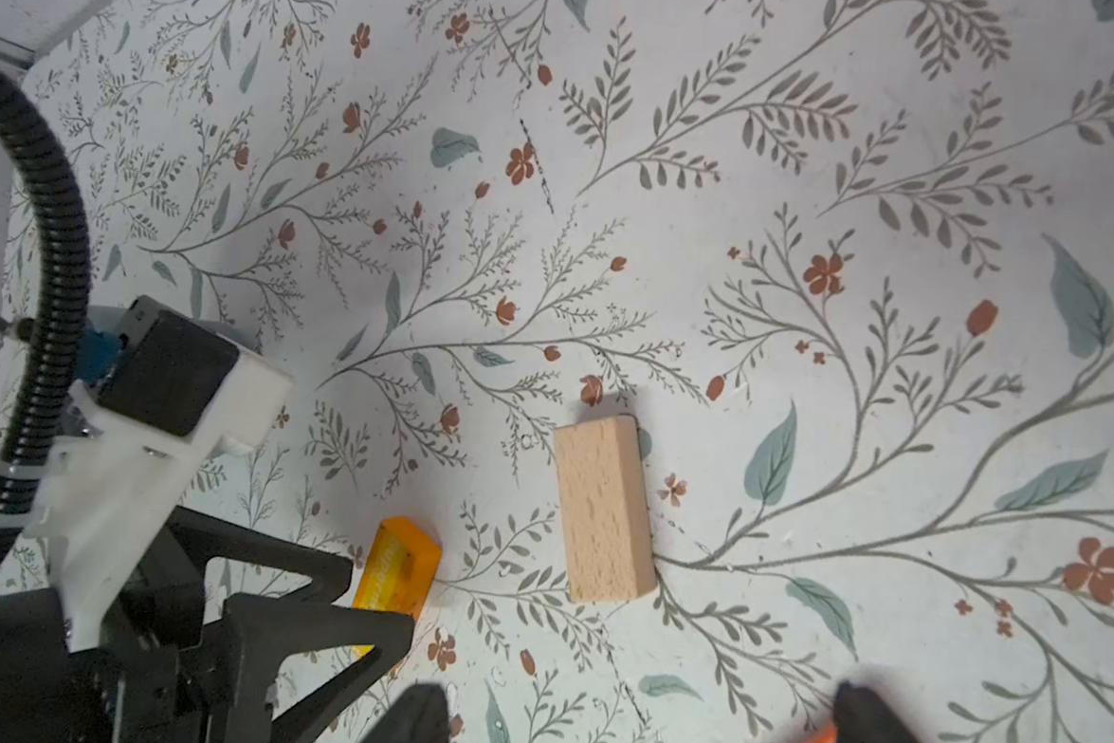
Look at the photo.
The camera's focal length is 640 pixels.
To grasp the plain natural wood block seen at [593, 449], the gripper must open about 32 millimeters.
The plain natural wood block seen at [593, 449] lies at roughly 231 millimeters from the camera.
